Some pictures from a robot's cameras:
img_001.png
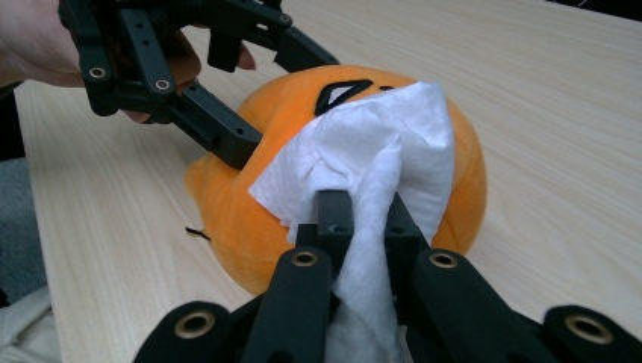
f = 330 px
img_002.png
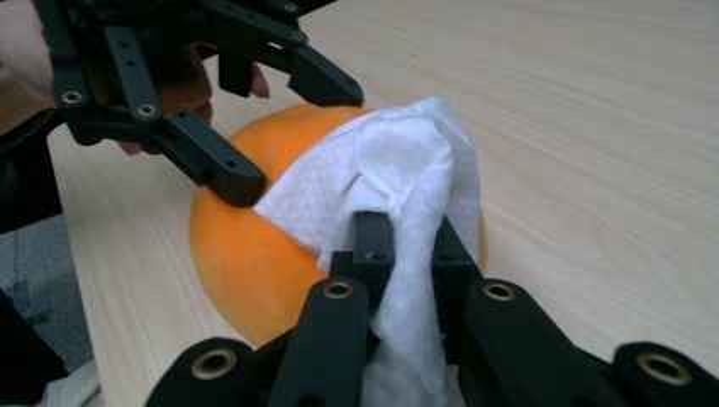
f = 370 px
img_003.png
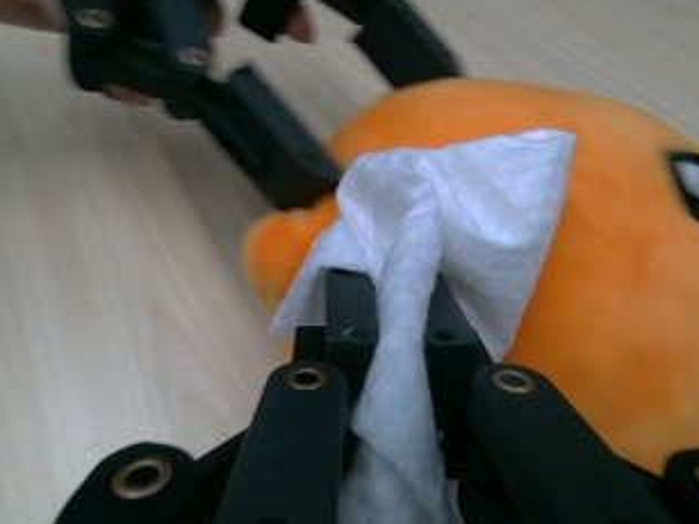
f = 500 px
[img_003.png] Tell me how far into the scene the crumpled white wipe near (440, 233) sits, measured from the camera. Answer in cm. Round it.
About 9 centimetres.

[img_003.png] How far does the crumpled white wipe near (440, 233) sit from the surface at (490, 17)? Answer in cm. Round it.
Best guess: 33 centimetres.

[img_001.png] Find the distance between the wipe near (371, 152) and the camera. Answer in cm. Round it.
About 9 centimetres.

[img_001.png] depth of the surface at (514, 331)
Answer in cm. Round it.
5 centimetres from the camera.

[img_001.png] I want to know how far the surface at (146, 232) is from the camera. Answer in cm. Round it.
That's 21 centimetres.

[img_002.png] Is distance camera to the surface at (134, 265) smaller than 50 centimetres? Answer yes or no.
Yes.

